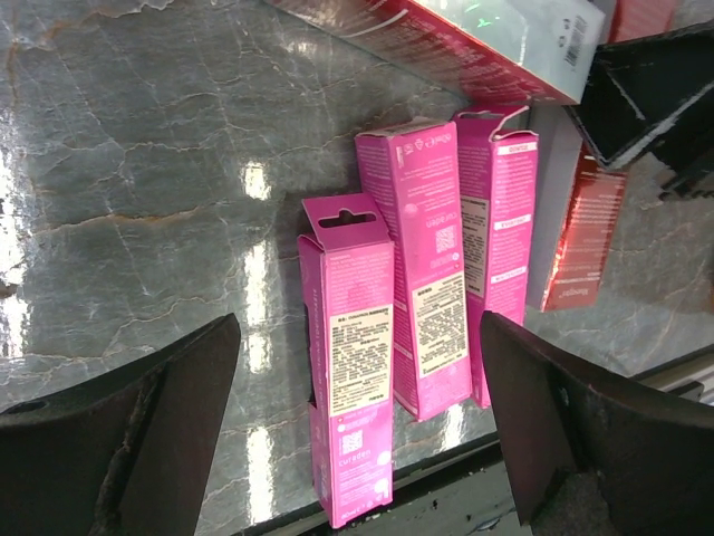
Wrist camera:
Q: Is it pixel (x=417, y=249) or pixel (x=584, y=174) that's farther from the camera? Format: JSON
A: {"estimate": "pixel (x=584, y=174)"}
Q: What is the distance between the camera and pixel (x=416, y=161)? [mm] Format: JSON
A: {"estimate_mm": 195}
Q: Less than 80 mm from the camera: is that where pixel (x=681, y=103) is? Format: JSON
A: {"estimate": false}
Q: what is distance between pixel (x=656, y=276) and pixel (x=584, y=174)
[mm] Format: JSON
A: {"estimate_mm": 236}
